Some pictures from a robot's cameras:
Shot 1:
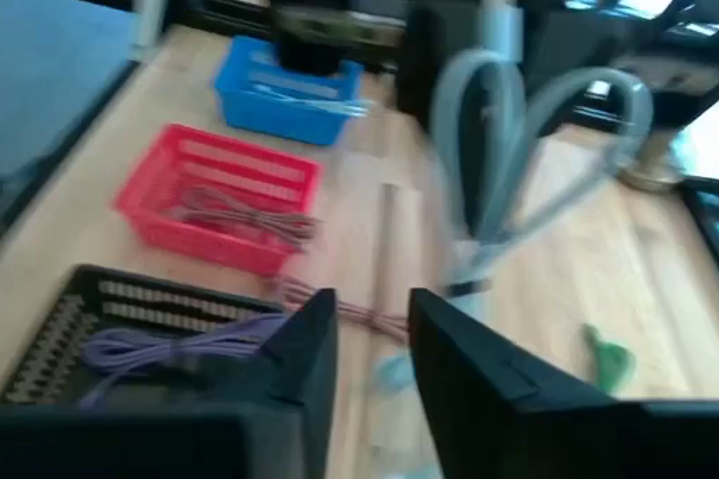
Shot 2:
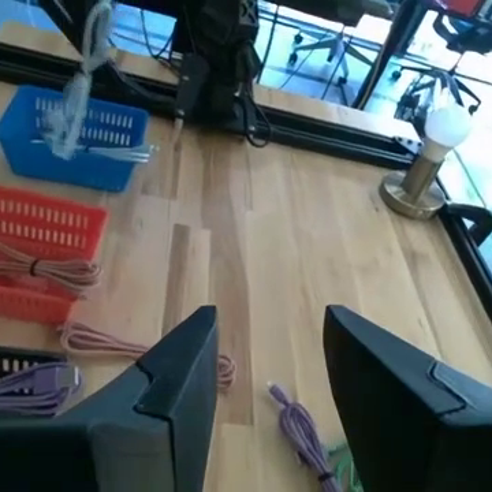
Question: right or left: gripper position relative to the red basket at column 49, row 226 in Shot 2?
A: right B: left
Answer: A: right

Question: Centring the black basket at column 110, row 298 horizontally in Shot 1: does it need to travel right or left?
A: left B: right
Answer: B: right

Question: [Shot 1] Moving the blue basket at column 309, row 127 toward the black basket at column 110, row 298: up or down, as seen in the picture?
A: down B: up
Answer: A: down

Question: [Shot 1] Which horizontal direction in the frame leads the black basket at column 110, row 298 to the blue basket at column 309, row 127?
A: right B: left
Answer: A: right

